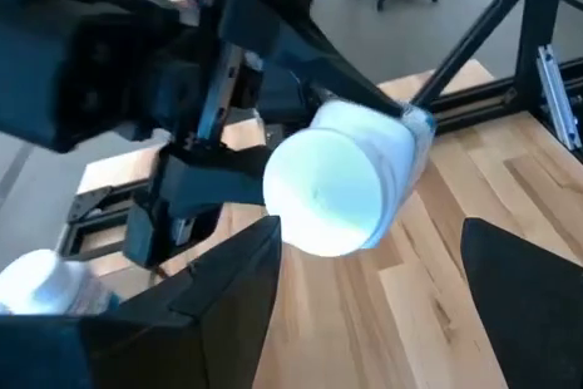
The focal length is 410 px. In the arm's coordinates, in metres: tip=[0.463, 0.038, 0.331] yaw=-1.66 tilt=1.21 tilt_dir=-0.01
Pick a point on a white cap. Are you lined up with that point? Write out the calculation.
White cap: pixel (324, 190)
Going straight down, the gripper lands: below the image
Offset right in the image ≈ -0.021 m
Offset up in the image ≈ 0.040 m
Image right, in the arm's axes = (cos(yaw), sin(yaw)) = (cos(-1.66), sin(-1.66)) = (-0.089, -0.996)
Image up, in the arm's axes = (-sin(yaw), cos(yaw)) = (0.996, -0.089)
Move = offset right × image right + offset up × image up = -0.021 × (-0.089, -0.996) + 0.040 × (0.996, -0.089) = (0.042, 0.017) m
New position = tip + move = (0.463, 0.038) + (0.042, 0.017) = (0.505, 0.055) m
Length of the move = √(0.042² + 0.017²) = 0.045 m
Lined up (within 0.02 m)? 0.045 ≥ 0.02, so no
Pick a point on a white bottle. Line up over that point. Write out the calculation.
White bottle: pixel (45, 284)
Going straight down, the gripper lands: below the image
Offset right in the image ≈ -0.233 m
Offset up in the image ≈ 0.080 m
Image right, in the arm's axes = (cos(yaw), sin(yaw)) = (cos(-1.66), sin(-1.66)) = (-0.089, -0.996)
Image up, in the arm's axes = (-sin(yaw), cos(yaw)) = (0.996, -0.089)
Move = offset right × image right + offset up × image up = -0.233 × (-0.089, -0.996) + 0.080 × (0.996, -0.089) = (0.100, 0.225) m
New position = tip + move = (0.463, 0.038) + (0.100, 0.225) = (0.563, 0.263) m
Length of the move = √(0.100² + 0.225²) = 0.246 m
Lined up to begin with (within 0.02 m)? 0.246 ≥ 0.02, so no
